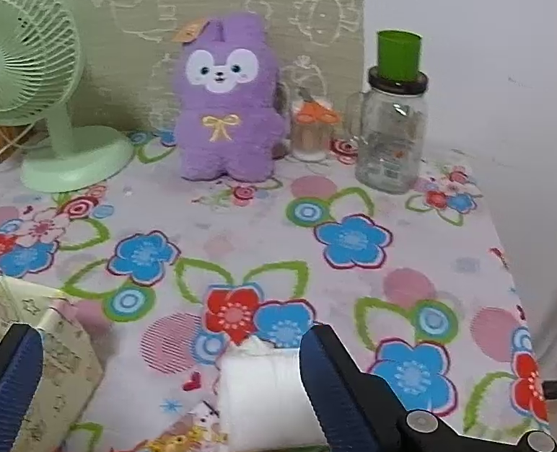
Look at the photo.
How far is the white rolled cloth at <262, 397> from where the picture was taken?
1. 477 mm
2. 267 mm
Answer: 2
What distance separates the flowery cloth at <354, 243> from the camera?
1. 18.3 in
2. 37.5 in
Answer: 1
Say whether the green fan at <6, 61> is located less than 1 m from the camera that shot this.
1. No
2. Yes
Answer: 2
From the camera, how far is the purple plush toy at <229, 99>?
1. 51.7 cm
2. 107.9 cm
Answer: 1
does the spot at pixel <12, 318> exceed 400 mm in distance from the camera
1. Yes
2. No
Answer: 2
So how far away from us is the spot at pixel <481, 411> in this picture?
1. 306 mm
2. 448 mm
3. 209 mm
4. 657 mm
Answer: 1
